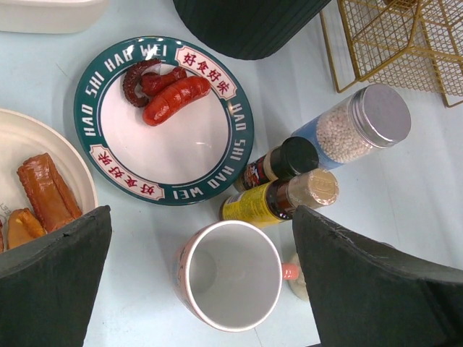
<question>Looking at this wrist camera image, in which direction, left or right, would the green-rimmed plate located at (173, 163) have to be shifted to sit in line with the gripper?
a. left
b. right</question>
<answer>b</answer>
<question>is the silver-lidded jar left of the gripper?
a. Yes
b. No</question>
<answer>b</answer>
<question>To reach the silver-lidded jar, does the mug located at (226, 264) need to go left or right, judging by the image?
a. right
b. left</question>
<answer>a</answer>
